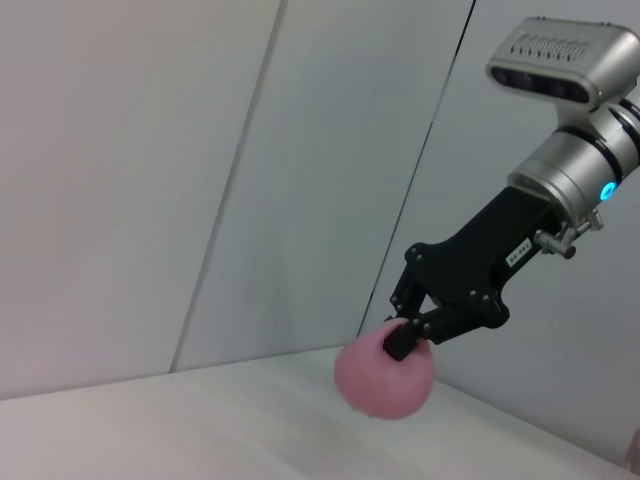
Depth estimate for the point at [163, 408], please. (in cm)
52.0 centimetres.
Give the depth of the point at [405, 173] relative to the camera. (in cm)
87.8 centimetres.
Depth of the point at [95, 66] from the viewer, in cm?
42.8 centimetres.
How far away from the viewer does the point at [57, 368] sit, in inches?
19.2 inches.
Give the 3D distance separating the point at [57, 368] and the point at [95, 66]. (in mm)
236 millimetres.
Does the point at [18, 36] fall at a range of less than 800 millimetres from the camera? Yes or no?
Yes.
